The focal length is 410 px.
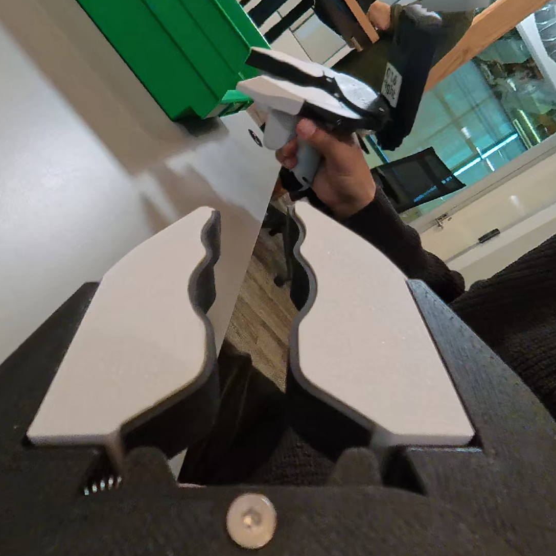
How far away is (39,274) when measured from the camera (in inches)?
6.74

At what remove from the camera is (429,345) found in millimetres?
80

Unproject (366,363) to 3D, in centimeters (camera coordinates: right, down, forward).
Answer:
(1.6, 1.5, 7.7)

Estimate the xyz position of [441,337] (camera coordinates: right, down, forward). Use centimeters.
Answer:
(3.1, 1.1, 8.2)

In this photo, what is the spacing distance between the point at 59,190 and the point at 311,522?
0.208 meters

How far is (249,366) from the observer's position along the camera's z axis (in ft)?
1.227

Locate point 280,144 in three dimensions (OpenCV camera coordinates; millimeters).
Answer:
(2, -122, 366)

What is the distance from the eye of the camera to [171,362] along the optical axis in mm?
76

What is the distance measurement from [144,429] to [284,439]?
9.95 inches

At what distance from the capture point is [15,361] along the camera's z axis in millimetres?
75

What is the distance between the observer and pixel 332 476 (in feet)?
0.199

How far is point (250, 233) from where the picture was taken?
1.298ft

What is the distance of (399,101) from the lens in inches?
14.67

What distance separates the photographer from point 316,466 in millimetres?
262
